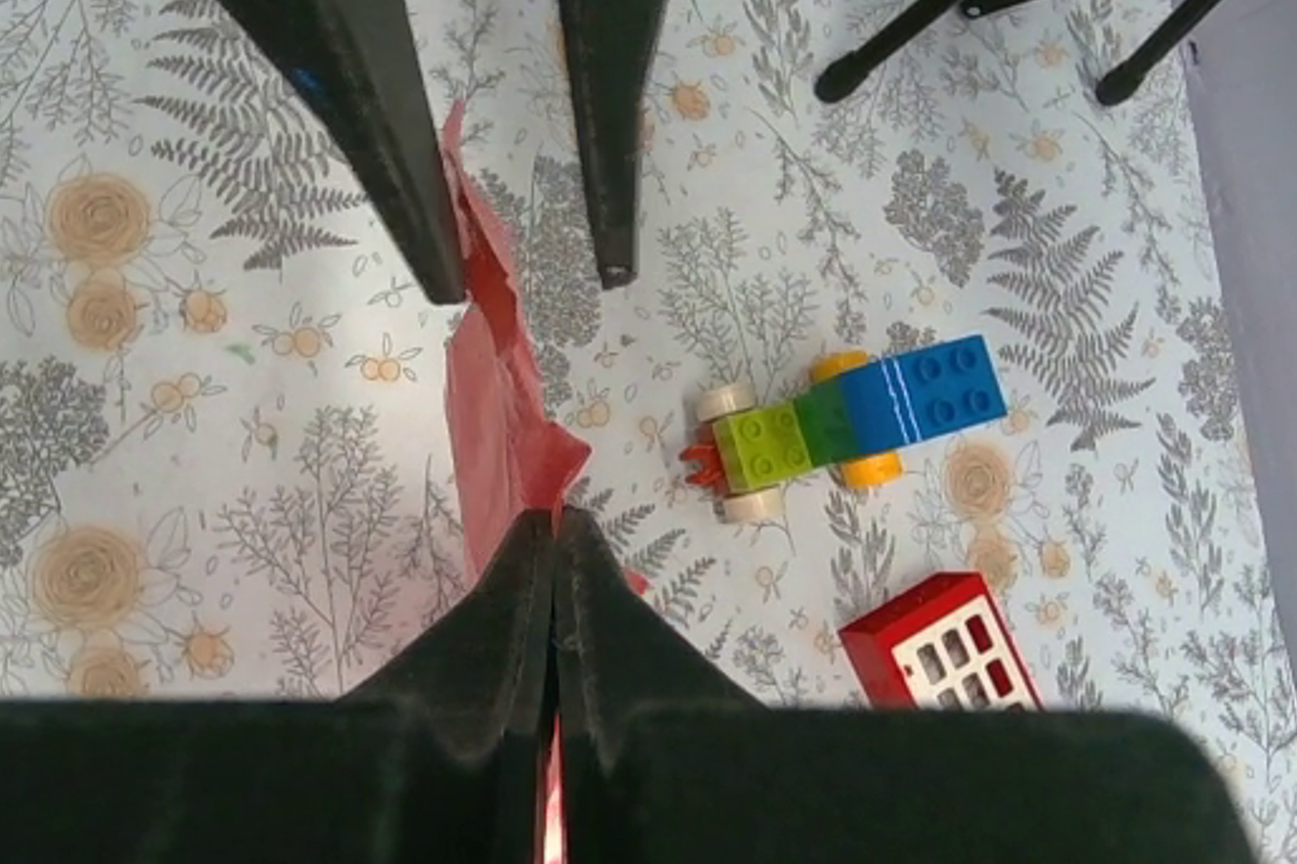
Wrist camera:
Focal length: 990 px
1. Please state how far the blue brick at (935, 391) has to travel left/right, up/down and forward/back, in directions relative to the camera, to get to the small brick toy car at (862, 406). Measure in meters.
0.026 m to the left, 0.005 m down, 0.002 m forward
2. Is the blue brick at (935, 391) narrow enough to fit between the fingers when they open to 0.05 m? (Y/N)
Y
